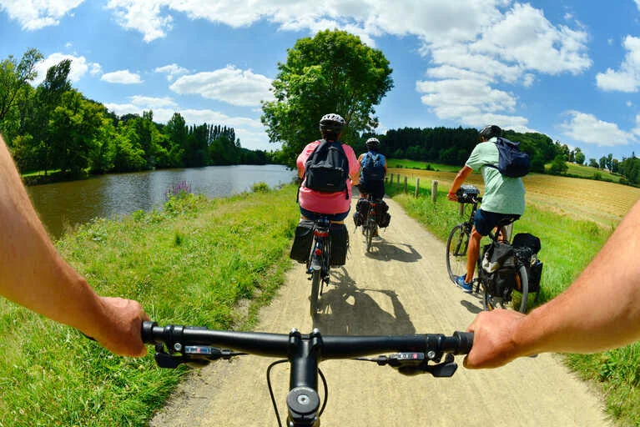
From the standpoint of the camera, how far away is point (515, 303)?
16.1 feet

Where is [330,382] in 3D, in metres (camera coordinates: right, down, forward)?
(0.09, 1.58, 3.38)

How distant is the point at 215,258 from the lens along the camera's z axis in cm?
623

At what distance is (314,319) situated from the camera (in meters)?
4.67

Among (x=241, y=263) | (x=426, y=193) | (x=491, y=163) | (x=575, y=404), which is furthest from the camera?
(x=426, y=193)

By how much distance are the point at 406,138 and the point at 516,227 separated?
71.5 meters

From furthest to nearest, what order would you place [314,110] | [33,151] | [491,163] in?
[33,151] > [314,110] > [491,163]

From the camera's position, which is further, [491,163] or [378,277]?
[378,277]

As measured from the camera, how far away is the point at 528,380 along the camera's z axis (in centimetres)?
348

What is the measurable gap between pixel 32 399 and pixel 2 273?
114 inches

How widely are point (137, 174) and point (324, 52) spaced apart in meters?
38.4

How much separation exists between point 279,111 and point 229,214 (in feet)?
54.6

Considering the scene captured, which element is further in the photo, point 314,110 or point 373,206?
point 314,110

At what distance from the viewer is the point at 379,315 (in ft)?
16.0

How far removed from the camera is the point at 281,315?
473 cm

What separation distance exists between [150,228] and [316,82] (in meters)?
17.2

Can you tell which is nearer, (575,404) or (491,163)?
(575,404)

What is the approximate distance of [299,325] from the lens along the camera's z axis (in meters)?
4.48

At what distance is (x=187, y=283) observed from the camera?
505 centimetres

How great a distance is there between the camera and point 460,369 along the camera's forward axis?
11.9 feet

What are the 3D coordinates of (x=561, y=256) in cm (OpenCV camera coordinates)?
(479, 85, 715)

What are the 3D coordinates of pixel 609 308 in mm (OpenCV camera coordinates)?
(575, 188, 718)

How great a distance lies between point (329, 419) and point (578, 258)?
20.6 ft
